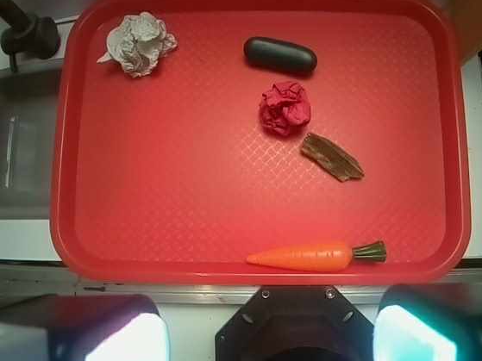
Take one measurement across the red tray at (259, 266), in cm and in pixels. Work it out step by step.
Actual size ≈ 41.6 cm
Edges: (56, 140), (465, 140)
Size in the image = 465 − 56 = 409 px
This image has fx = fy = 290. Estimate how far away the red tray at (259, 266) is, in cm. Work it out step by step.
Distance from the camera = focal length × actual size / size in the image = 290 × 41.6 / 409 = 29.5 cm
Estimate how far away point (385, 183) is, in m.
0.282
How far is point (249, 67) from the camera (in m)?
0.295
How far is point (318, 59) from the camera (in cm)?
29.3
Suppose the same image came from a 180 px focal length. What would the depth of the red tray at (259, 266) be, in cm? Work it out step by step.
Distance from the camera = focal length × actual size / size in the image = 180 × 41.6 / 409 = 18.3 cm
